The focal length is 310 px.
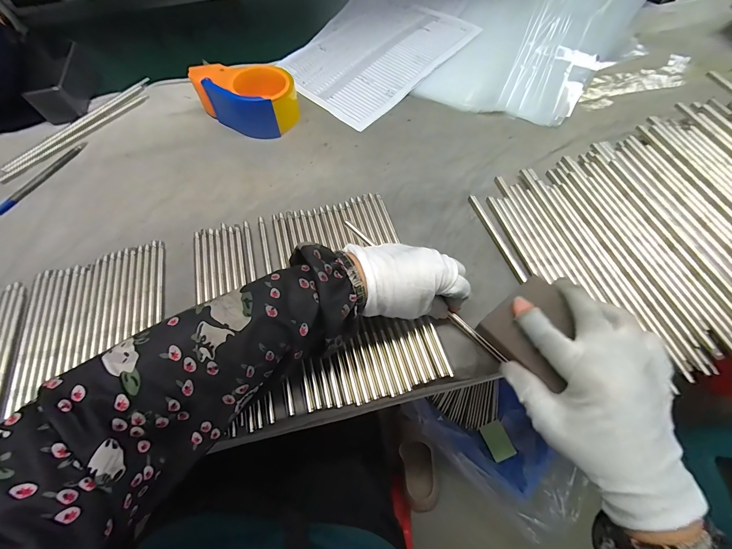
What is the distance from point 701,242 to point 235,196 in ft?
1.708

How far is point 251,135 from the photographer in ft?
1.496

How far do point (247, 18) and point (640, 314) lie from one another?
2.995 ft

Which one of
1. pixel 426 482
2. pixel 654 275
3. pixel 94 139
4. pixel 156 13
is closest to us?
pixel 654 275

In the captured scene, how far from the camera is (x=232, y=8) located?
67.3 cm

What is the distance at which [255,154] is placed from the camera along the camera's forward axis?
44.0 cm

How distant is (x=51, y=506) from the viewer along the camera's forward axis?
14.5 cm

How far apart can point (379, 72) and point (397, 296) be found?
0.416 m

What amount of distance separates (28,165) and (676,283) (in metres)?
0.808

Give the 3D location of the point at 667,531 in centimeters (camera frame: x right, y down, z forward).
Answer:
(17.3, 14.7, 17.9)

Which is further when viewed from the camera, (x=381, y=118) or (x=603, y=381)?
(x=381, y=118)

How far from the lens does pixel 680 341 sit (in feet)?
0.950

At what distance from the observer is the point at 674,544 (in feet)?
0.583

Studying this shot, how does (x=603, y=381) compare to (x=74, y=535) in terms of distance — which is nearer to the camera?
(x=74, y=535)

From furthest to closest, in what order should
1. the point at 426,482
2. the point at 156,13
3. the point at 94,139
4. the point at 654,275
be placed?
1. the point at 426,482
2. the point at 156,13
3. the point at 94,139
4. the point at 654,275

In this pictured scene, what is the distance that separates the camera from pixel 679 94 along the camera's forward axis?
435 mm

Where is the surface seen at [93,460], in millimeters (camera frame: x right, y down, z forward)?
(-138, 94, 158)

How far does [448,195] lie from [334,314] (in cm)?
24.0

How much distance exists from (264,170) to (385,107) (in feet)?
0.667

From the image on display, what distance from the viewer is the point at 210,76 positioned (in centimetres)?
41.7

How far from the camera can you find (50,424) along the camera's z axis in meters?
0.159

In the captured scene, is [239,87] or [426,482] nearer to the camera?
[239,87]

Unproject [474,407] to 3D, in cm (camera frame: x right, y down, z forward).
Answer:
(32.5, 40.1, 94.1)
